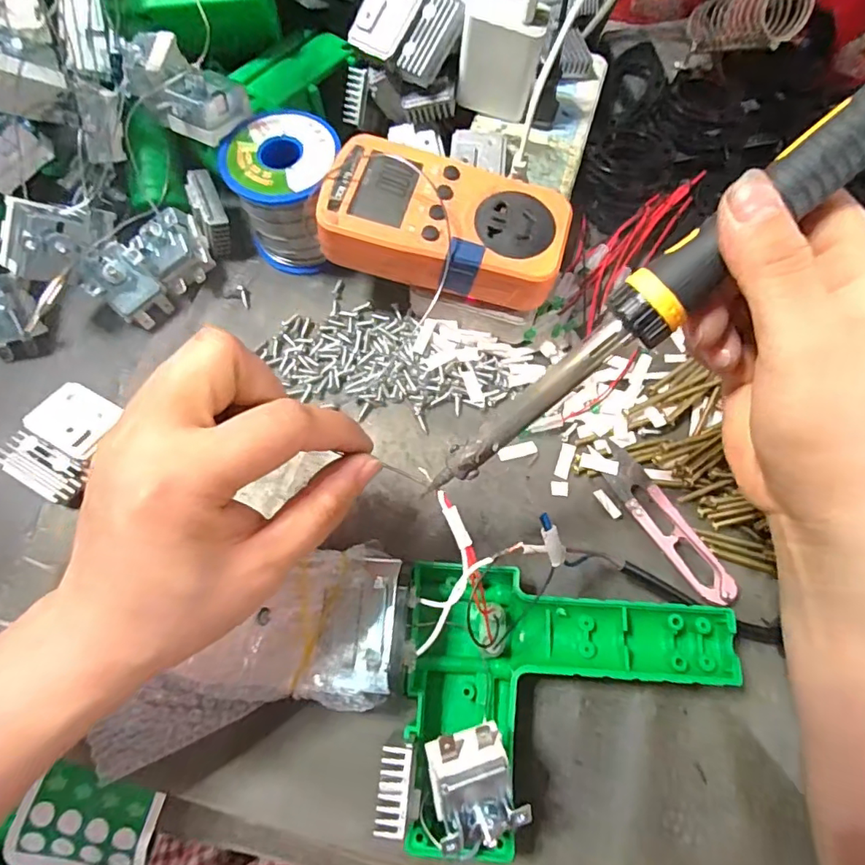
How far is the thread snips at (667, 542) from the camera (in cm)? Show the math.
Opposite edges: (607, 443), (738, 596)
True size ≈ 10.9 cm
Apparent size = √((738 - 607)² + (596 - 443)²) = 201 px
Focal length ≈ 520 px
Distance = focal length · true size / apparent size = 520 · 10.9 / 201 = 28.2 cm
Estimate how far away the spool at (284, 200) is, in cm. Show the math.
Opposite edges: (282, 109), (283, 272)
True size ≈ 9.9 cm
Apparent size = √((283 - 282)² + (272 - 109)²) = 163 px
Distance = focal length · true size / apparent size = 520 · 9.9 / 163 = 31.6 cm
